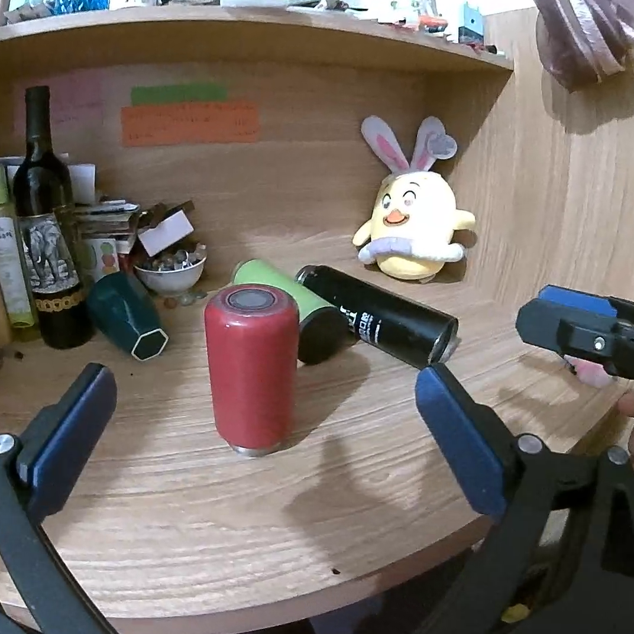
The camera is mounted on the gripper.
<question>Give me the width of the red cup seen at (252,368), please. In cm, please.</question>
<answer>Looks like 5.7 cm.</answer>
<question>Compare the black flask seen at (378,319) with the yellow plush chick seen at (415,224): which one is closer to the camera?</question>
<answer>Going with the black flask.</answer>
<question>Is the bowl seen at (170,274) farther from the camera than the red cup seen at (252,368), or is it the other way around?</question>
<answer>The farther one is the bowl.</answer>
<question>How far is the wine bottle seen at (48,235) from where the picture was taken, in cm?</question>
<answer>Somewhere near 33.1 cm.</answer>
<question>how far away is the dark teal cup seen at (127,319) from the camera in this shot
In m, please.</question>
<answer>0.358 m.</answer>
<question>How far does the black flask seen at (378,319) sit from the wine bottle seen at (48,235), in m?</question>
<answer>approx 0.360 m</answer>
